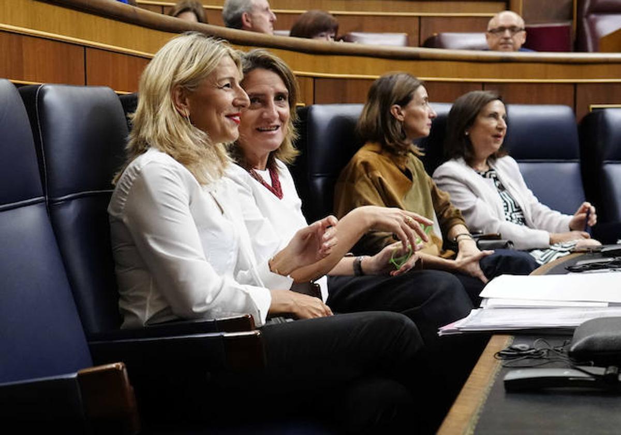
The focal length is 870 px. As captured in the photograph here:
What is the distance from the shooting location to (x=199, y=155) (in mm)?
1009

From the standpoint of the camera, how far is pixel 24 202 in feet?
2.81

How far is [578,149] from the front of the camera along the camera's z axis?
6.98 feet

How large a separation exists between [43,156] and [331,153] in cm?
86

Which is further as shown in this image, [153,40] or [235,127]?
[153,40]

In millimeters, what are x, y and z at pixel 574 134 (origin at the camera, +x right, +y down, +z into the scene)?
(643, -201, 2111)

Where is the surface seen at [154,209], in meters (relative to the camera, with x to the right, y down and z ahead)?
(-0.16, -0.01, 0.92)

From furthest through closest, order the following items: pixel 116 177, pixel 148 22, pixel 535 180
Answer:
pixel 535 180 > pixel 148 22 > pixel 116 177

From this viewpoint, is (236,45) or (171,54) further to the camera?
(236,45)

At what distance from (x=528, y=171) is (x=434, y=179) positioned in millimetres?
291

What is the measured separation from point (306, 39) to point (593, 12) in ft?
6.44

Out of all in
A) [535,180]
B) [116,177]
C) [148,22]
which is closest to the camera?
[116,177]

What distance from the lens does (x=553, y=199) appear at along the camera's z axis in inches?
82.0

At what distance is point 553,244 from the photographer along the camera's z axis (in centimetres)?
188

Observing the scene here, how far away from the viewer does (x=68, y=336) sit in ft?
2.72

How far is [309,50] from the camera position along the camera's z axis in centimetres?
208

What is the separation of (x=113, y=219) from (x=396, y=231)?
442 mm

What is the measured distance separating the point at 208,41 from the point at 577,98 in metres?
1.54

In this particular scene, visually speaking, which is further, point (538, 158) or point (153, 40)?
point (538, 158)

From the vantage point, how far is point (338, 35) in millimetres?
3281

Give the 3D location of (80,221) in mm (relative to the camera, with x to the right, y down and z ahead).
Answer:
(-247, 5, 936)

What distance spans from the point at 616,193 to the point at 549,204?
159mm

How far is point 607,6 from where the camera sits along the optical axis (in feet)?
11.8
